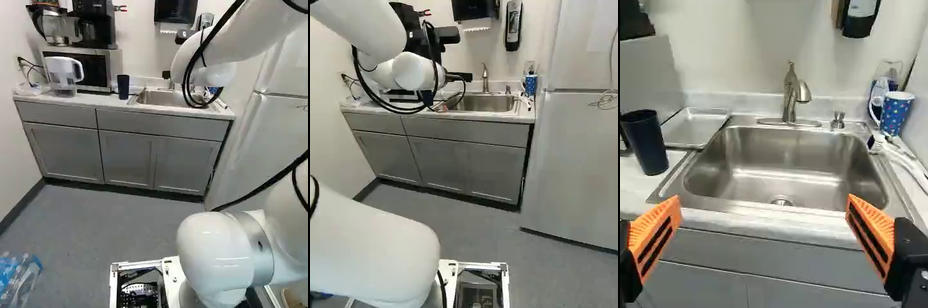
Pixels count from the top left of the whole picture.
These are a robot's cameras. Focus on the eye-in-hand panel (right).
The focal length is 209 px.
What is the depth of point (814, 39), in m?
0.737
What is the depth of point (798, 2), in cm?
68.7
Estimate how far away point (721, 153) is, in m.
0.752
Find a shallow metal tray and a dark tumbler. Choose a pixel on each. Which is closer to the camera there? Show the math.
Shallow metal tray: pixel (694, 127), depth ≈ 78.2 cm
Dark tumbler: pixel (644, 143), depth ≈ 50.7 cm
Depths: 50.7 < 78.2
Closer: dark tumbler
